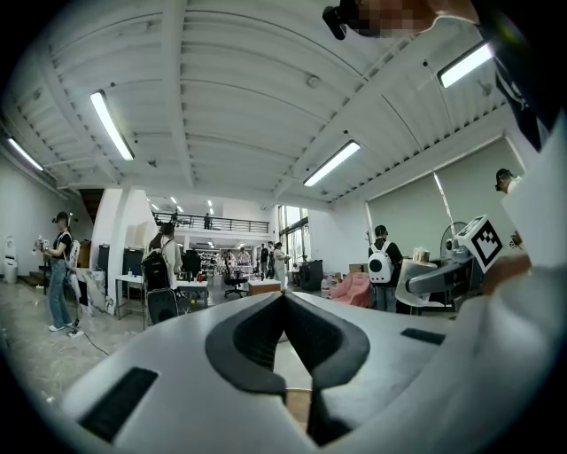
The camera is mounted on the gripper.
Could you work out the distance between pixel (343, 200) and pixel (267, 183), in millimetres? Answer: Estimated: 2290 mm.
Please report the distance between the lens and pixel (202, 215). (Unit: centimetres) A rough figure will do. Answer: Its depth is about 497 cm.
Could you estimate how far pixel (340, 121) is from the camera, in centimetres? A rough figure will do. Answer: Pixel (340, 121) sits about 139 cm away.
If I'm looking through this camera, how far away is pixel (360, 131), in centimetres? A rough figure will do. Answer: I'd say 160 cm.
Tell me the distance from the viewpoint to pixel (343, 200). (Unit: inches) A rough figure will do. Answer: I'd say 148 in.
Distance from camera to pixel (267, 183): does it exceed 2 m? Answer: Yes.
